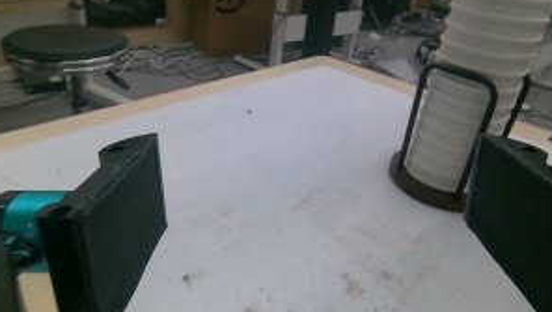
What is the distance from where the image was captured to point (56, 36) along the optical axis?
3.615 ft

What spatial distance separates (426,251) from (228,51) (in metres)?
2.600

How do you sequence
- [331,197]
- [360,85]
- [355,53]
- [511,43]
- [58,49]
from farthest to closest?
[355,53] > [58,49] > [360,85] > [331,197] > [511,43]

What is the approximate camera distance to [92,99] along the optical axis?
1.913 m

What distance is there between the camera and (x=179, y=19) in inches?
112.30

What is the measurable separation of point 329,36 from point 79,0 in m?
1.111

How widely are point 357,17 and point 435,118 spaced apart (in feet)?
8.269

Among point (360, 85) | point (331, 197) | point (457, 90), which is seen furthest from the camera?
point (360, 85)

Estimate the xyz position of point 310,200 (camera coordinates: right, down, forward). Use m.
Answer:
(0.032, 0.041, 0.374)

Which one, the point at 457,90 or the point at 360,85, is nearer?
the point at 457,90

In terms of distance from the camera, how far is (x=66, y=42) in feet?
3.513

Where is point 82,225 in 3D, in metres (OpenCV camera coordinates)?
(-0.031, 0.011, 0.065)

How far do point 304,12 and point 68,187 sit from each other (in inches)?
93.33

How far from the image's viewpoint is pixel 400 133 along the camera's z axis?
0.519 meters

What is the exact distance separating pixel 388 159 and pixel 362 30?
367.1 cm

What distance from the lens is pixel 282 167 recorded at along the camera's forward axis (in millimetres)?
418

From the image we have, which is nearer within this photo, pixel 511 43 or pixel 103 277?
pixel 103 277

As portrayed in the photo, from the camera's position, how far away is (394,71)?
207.7 centimetres

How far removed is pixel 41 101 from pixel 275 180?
6.220ft

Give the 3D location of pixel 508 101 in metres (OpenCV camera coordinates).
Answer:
(0.200, -0.047, 0.344)

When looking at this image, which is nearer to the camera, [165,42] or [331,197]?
[331,197]

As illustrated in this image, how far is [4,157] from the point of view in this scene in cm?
38.3

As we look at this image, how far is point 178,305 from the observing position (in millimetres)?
261
